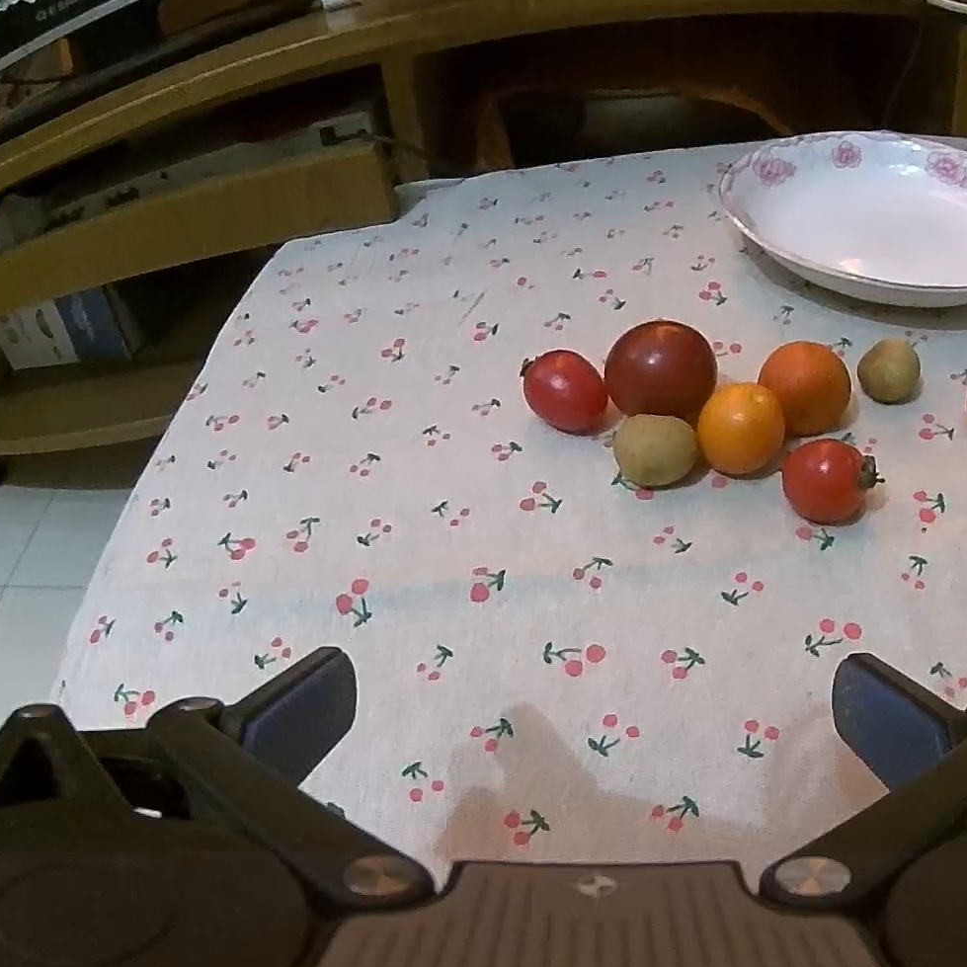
Q1. Teleop here, how wide is the bigger dark red tomato at (663, 364) so I can set the jaws?
A) 63 millimetres
B) 42 millimetres
A1. B)

Q2. Estimate how far from the lens the small brownish-green round fruit at (657, 448) is.
A) 255 millimetres
B) 173 millimetres
A2. A)

Q3. Estimate the real-world distance between the small red tomato at (564, 391) and the small brownish-green round fruit at (657, 448).
A) 47 millimetres
B) 31 millimetres
A3. A)

Q4. Jaw opening for the small red tomato at (564, 391)?
A) 64 millimetres
B) 37 millimetres
C) 113 millimetres
A4. B)

Q5. Does a 17 millimetres opening suffice to grasp the small brownish-green round fruit at (657, 448) across its width?
A) Yes
B) No
A5. B)

